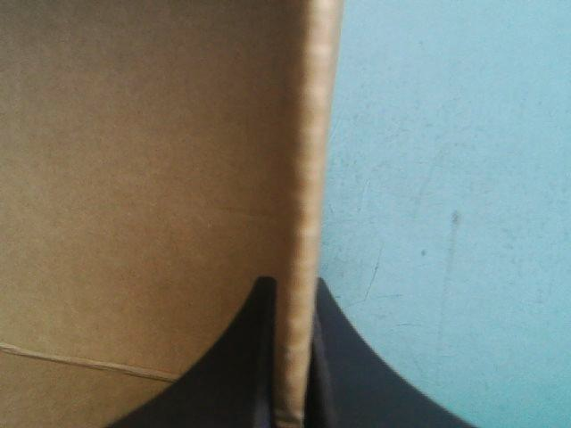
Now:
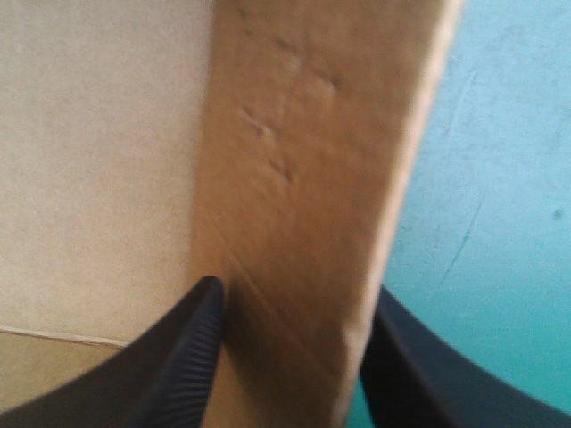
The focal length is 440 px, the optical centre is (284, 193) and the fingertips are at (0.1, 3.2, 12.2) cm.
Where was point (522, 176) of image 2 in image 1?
[401, 232]
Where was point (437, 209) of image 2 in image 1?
[359, 251]
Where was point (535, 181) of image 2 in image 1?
[408, 235]
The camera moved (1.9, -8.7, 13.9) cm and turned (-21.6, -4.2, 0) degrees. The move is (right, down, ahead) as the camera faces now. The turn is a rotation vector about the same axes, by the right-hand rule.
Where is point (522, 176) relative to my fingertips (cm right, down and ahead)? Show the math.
Same point in image 1: (401, 232)
Lens distortion: small
Without the rotation = (401, 232) rotated by (21.6, 4.2, 0) degrees = (442, 61)
Shift in y = 61 - 176 = -115 px
Pixels from centre = 61 - 193 = -132 px
Depth = (focal length × move down - pixels from centre × move ahead) / shift = (440 × (-8.7) - (-132) × 13.9) / (-115) = (-3828 - (-1834.8)) / (-115) = -1993.2 / (-115) = 17.3 cm
Right of the camera = (x - centre x) × depth / focal length = (522 - 284) × 17.3 / 440 = 9.4 cm
Down from the camera = (y - centre y) × depth / focal length = (176 - 193) × 17.3 / 440 = -0.7 cm
Offset = (right, down, depth) - fingertips = (9.4, -0.7, 17.3) - (0.1, 3.2, 12.2) = (9.3, -3.9, 5.1) cm
Between the fingers? no
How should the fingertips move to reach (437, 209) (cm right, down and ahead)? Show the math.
Same point in image 1: (359, 251)
Lens distortion: small
Without the rotation = (359, 251) rotated by (21.6, 4.2, 0) degrees = (395, 82)
Shift in y = 82 - 209 = -127 px
Pixels from centre = 82 - 193 = -111 px
Depth = (focal length × move down - pixels from centre × move ahead) / shift = (440 × (-8.7) - (-111) × 13.9) / (-127) = (-3828 - (-1542.9)) / (-127) = -2285.1 / (-127) = 18.0 cm
Right of the camera = (x - centre x) × depth / focal length = (437 - 284) × 18.0 / 440 = 6.3 cm
Down from the camera = (y - centre y) × depth / focal length = (209 - 193) × 18.0 / 440 = 0.7 cm
Offset = (right, down, depth) - fingertips = (6.3, 0.7, 18.0) - (0.1, 3.2, 12.2) = (6.2, -2.5, 5.8) cm
Between the fingers? no
